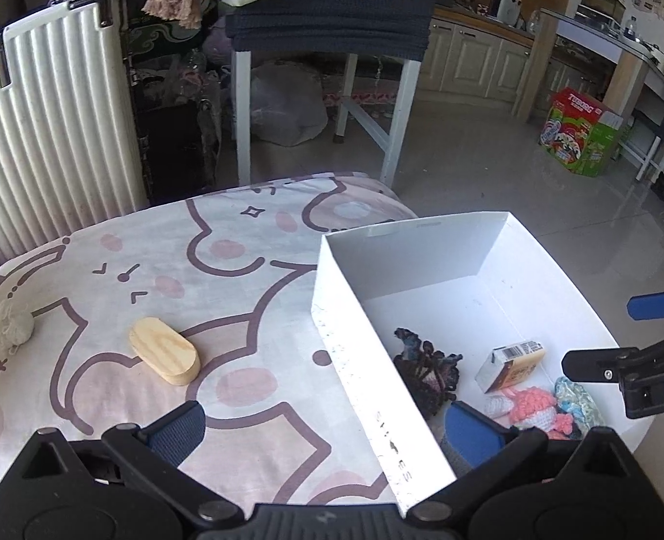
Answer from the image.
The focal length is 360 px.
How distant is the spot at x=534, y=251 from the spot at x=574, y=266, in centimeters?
66cm

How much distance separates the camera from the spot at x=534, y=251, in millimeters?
394mm

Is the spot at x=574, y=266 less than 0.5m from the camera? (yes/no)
No

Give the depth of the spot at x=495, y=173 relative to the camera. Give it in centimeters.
117cm

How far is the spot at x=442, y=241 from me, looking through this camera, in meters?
0.42m

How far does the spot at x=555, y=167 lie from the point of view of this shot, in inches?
54in

